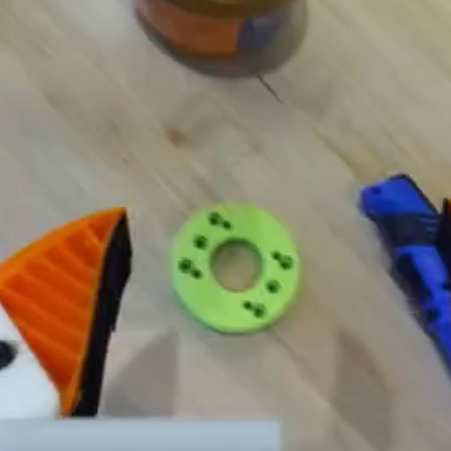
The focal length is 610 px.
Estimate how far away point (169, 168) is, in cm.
44.9
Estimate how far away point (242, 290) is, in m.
0.425
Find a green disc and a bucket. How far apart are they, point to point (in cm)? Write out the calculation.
Green disc: at (231, 310), depth ≈ 40.5 cm
Bucket: at (209, 25), depth ≈ 40.7 cm
Difference across the image ≈ 19.2 cm
Depth difference = 40.7 - 40.5 = 0.2 cm
Distance = √(difference across the image² + depth difference²) = √(19.2² + 0.2²) = 19.2 cm
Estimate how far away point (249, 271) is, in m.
0.429
